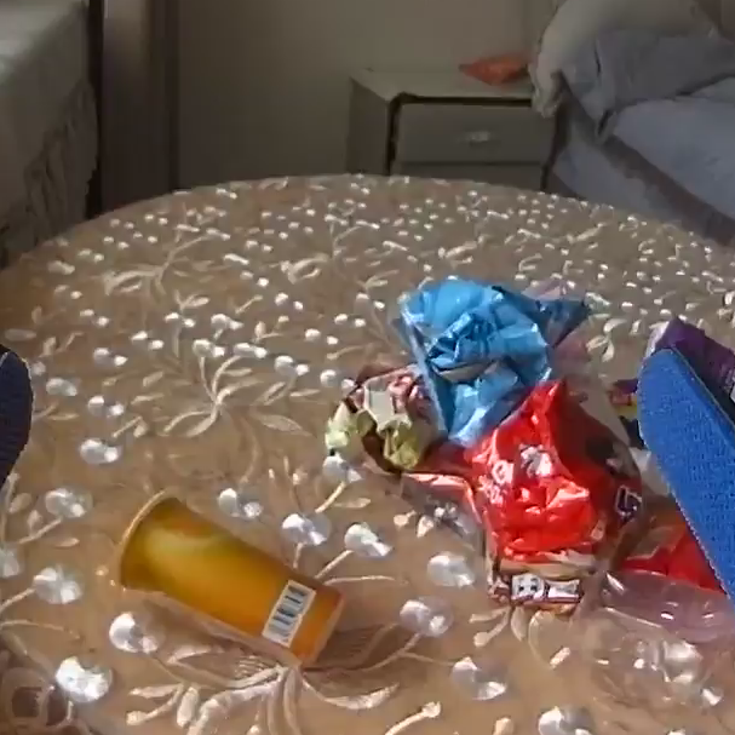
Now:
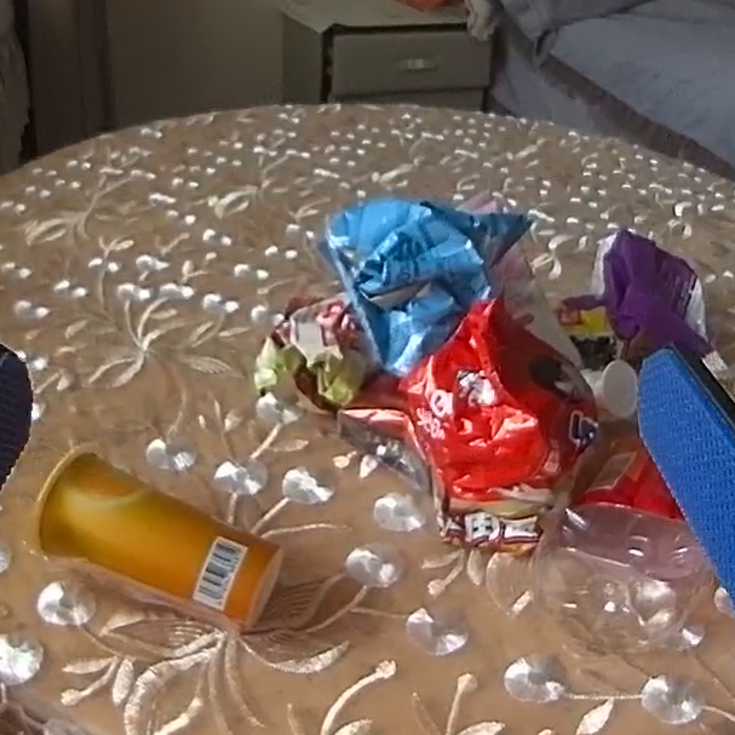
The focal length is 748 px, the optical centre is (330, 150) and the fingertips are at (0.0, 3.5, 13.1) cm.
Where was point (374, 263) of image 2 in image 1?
[447, 340]
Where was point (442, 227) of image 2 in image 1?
[511, 310]
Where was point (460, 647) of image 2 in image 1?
[500, 693]
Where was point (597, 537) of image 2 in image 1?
[633, 600]
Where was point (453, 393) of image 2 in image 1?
[513, 464]
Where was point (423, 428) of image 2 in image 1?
[483, 493]
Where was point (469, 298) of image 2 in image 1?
[532, 378]
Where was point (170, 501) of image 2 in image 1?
[245, 547]
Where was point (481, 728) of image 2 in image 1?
out of view
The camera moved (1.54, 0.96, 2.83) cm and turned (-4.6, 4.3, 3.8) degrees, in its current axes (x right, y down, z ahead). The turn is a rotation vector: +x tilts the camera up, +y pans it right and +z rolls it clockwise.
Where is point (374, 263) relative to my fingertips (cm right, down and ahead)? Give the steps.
Same point in image 1: (447, 340)
Lens distortion: too large to triangulate
Depth by eye ≈ 34.5 cm
Right of the camera = (x - centre x) · depth / focal length = (374 - 330) · 34.5 / 748 = 2.0 cm
Down from the camera = (y - centre y) · depth / focal length = (263 - 150) · 34.5 / 748 = 5.2 cm
Offset = (right, down, depth) - fingertips = (2.0, 5.2, 34.5) - (0.0, 3.5, 13.1) = (2.0, 1.7, 21.4) cm
Is that point where the fingertips would close? no
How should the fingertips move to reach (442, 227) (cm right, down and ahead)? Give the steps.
Same point in image 1: (511, 310)
Lens distortion: too large to triangulate
Depth by eye ≈ 34.2 cm
Right of the camera = (x - centre x) · depth / focal length = (442 - 330) · 34.2 / 748 = 5.1 cm
Down from the camera = (y - centre y) · depth / focal length = (227 - 150) · 34.2 / 748 = 3.5 cm
Offset = (right, down, depth) - fingertips = (5.1, 3.5, 34.2) - (0.0, 3.5, 13.1) = (5.1, 0.0, 21.1) cm
Is that point where the fingertips would close? no
